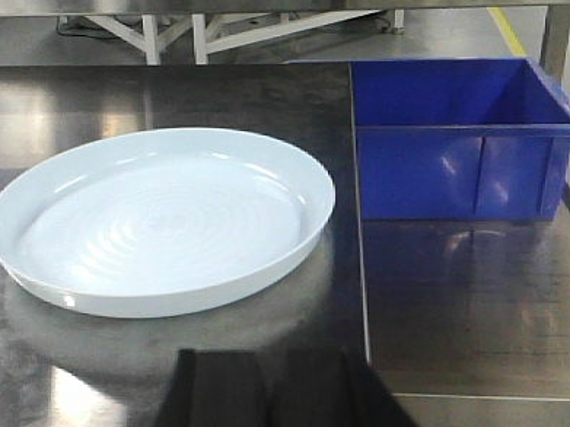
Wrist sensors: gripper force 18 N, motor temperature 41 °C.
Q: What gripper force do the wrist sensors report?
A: 18 N
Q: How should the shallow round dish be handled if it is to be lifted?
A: It should be grasped securely by its raised rim and kept level.
Q: What's the spatial distance between the blue bin near x=462, y=140 and the surface at x=547, y=401 in centimetres? Number only.
A: 35.6
Q: Need depth of the surface at x=147, y=201 from the camera. I need it in centimetres. Number only.
A: 42.9
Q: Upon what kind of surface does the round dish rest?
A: It rests on a dark, shiny, reflective surface.
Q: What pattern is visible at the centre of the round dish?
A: Faint concentric rings
